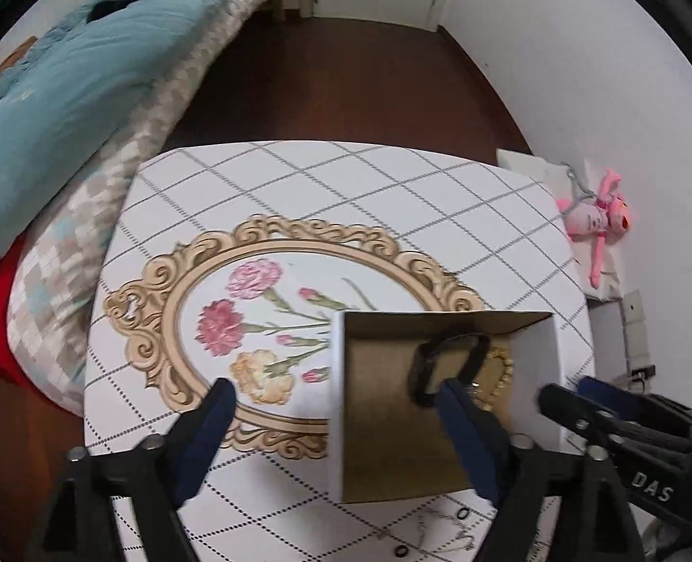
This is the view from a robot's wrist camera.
> Determine whether point [178, 213] is positioned farther from the camera than point [356, 69].
Nope
> Distance of point [331, 179] relative to point [356, 69]? (in cm) Tell me briefly.
Straight line: 119.6cm.
> What's the distance to point [501, 457] from the camera position? (in cm) Tell me briefly.
Somewhere near 6.7cm.
> Depth estimate for point [461, 246], please. (in cm) Tell me briefly.
Looks like 28.8cm.
> Compare the depth of point [561, 355] and point [258, 131]; which is closer to the camera? Tell me briefly.
Going with point [561, 355].
> How far from the camera would you say point [331, 179] is? (in cm) Answer in a sentence.
Point [331, 179] sits about 30.0cm away.
